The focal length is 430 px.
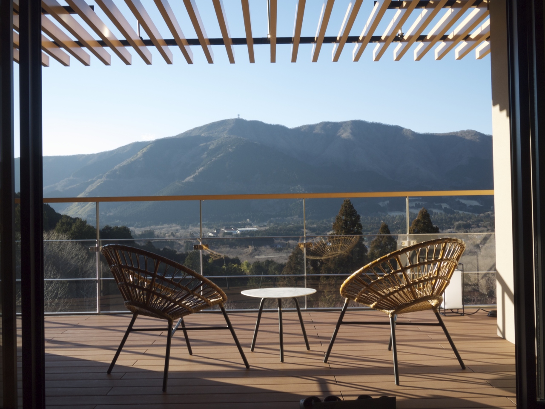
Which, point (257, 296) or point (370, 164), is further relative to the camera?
point (370, 164)

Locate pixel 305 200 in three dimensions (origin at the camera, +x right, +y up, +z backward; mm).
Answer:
(309, 42, -4043)

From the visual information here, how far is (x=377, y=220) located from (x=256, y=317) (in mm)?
4300

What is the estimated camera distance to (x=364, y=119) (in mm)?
25031

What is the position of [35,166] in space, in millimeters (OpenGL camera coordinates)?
(-848, 135, -1528)

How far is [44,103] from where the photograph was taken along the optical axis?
1.62 metres

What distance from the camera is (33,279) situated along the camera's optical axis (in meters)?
1.49

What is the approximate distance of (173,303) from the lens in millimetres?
2152

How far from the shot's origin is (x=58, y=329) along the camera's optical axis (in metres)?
3.27

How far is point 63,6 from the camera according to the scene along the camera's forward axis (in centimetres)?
280

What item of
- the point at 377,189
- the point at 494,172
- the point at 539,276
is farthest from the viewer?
the point at 377,189

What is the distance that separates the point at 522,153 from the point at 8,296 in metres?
1.85

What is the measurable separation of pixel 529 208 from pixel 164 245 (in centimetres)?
300

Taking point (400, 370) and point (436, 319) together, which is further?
point (436, 319)

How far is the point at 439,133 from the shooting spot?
23.2m

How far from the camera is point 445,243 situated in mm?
2225

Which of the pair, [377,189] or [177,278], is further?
[377,189]

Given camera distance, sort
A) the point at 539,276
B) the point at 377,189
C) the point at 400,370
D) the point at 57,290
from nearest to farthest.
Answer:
1. the point at 539,276
2. the point at 400,370
3. the point at 57,290
4. the point at 377,189

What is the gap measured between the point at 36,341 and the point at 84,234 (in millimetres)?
2547

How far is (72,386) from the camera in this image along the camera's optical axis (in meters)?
2.10

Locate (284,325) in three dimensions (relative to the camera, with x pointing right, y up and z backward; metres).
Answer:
(0.09, -0.92, -3.23)

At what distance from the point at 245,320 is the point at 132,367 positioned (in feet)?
4.07

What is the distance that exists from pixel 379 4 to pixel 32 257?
99.1 inches
